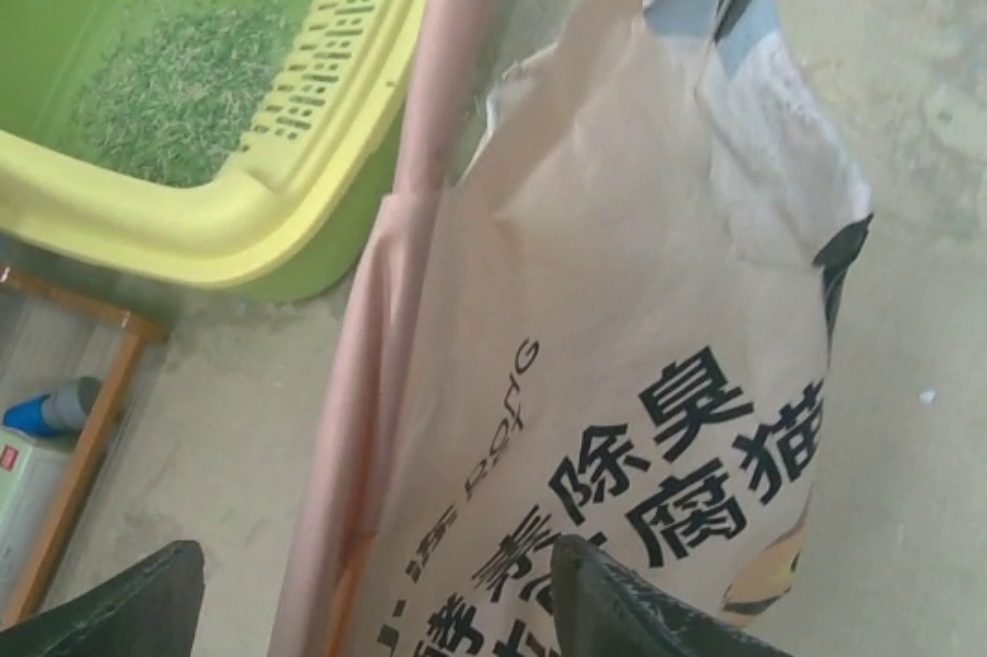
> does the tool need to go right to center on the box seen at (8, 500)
No.
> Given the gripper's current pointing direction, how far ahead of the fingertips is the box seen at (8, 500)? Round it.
Approximately 7 inches.
